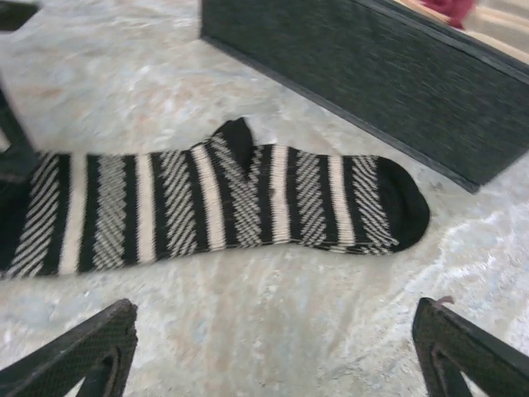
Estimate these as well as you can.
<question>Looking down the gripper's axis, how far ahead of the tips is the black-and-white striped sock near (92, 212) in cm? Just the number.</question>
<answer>10.8</answer>
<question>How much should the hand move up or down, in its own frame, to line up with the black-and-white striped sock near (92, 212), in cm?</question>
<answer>down: 2.4</answer>
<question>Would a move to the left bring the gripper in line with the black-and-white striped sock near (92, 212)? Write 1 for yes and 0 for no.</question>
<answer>1</answer>
